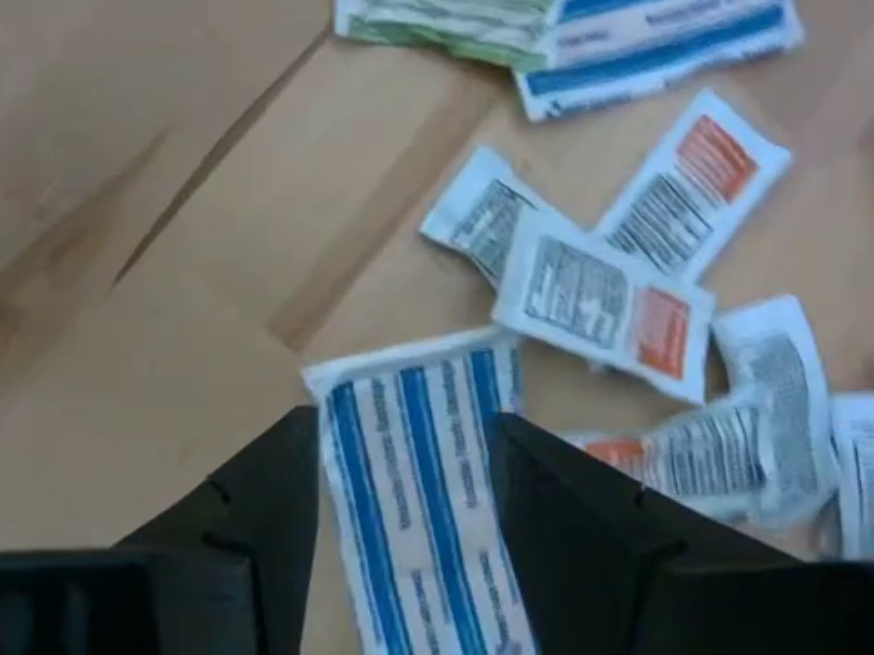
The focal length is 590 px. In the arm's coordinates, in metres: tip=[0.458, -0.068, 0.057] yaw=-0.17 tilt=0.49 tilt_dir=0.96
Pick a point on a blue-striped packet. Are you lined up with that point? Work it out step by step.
Blue-striped packet: at (412, 397)
Where the gripper would land: (370, 424)
Error right in the image: about 0.010 m
Error up in the image: about 0.006 m
Image right, in the arm's axes = (cos(yaw), sin(yaw)) = (cos(-0.17), sin(-0.17)) = (0.986, -0.169)
Image up, in the arm's axes = (-sin(yaw), cos(yaw)) = (0.169, 0.986)
Move = error right * image right + error up * image up = 0.010 * (0.986, -0.169) + 0.006 * (0.169, 0.986) = (0.011, 0.004) m
New position = tip + move = (0.458, -0.068) + (0.011, 0.004) = (0.469, -0.064) m
Distance to move = sqrt(0.011^2 + 0.004^2) = 0.012 m
Lined up (within 0.02 m)? 0.012 < 0.02, so yes
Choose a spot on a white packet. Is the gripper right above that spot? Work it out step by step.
White packet: at (707, 175)
Where the gripper would land: (370, 424)
Error right in the image: about 0.093 m
Error up in the image: about 0.066 m
Image right, in the arm's axes = (cos(yaw), sin(yaw)) = (cos(-0.17), sin(-0.17)) = (0.986, -0.169)
Image up, in the arm's axes = (-sin(yaw), cos(yaw)) = (0.169, 0.986)
Move = error right * image right + error up * image up = 0.093 * (0.986, -0.169) + 0.066 * (0.169, 0.986) = (0.103, 0.049) m
New position = tip + move = (0.458, -0.068) + (0.103, 0.049) = (0.561, -0.019) m
Distance to move = sqrt(0.103^2 + 0.049^2) = 0.114 m
Lined up (within 0.02 m)? 0.114 >= 0.02, so no
